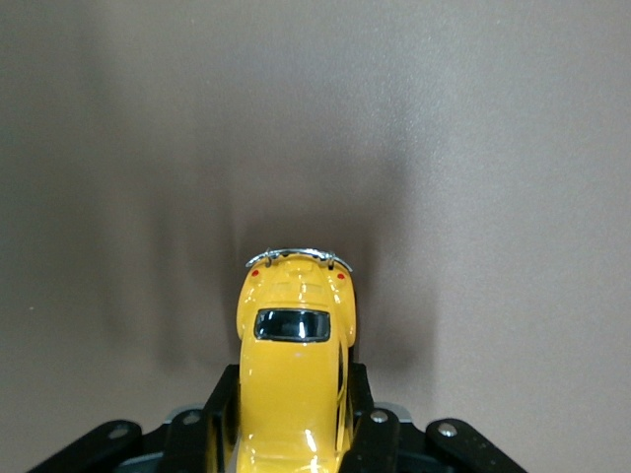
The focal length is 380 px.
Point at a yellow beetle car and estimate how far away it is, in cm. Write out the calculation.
Location: (297, 325)
Edge pixels: (241, 360), (348, 360)
Size in the image = 348 - 241 = 107 px
Physical size ≈ 3.7 cm
Depth = focal length * physical size / size in the image = 380 * 3.7 / 107 = 13.1 cm
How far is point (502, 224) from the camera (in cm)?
14.1
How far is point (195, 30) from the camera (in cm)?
13.6
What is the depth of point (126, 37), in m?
0.14
